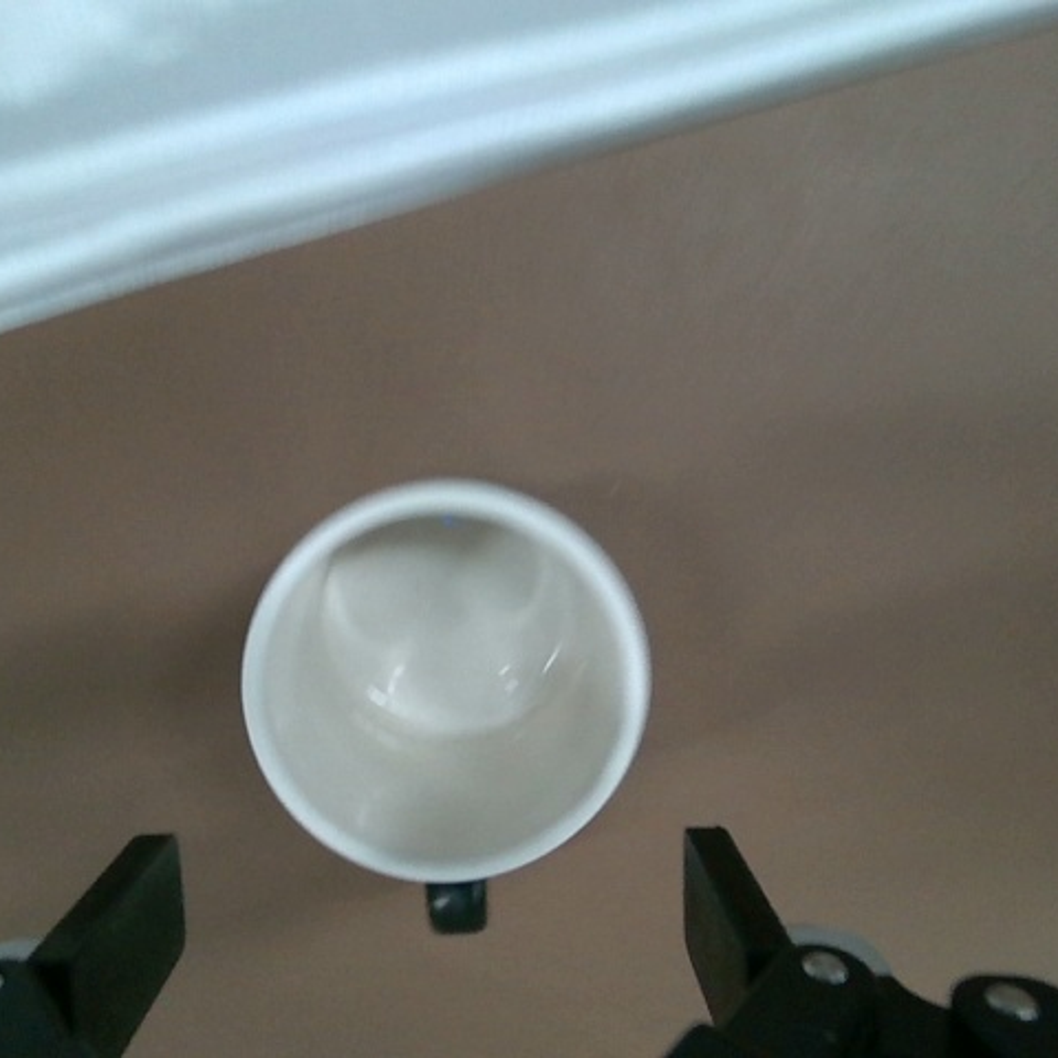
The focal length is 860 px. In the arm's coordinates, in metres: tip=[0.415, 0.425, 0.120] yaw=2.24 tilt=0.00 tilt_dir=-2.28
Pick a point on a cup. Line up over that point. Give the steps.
Cup: at (446, 662)
Going straight down, the gripper lands at: (455, 680)
Offset right in the image: about -0.003 m
Offset up in the image: about 0.006 m
Image right, in the arm's axes = (cos(yaw), sin(yaw)) = (cos(2.24), sin(2.24)) = (-0.620, 0.784)
Image up, in the arm's axes = (-sin(yaw), cos(yaw)) = (-0.784, -0.620)
Move = offset right * image right + offset up * image up = -0.003 * (-0.620, 0.784) + 0.006 * (-0.784, -0.620) = (-0.003, -0.006) m
Target = tip + move = (0.415, 0.425) + (-0.003, -0.006) = (0.412, 0.419) m
Length of the move = sqrt((-0.003)^2 + (-0.006)^2) = 0.007 m
Lined up before the move (within 0.02 m)? 0.007 < 0.02, so yes
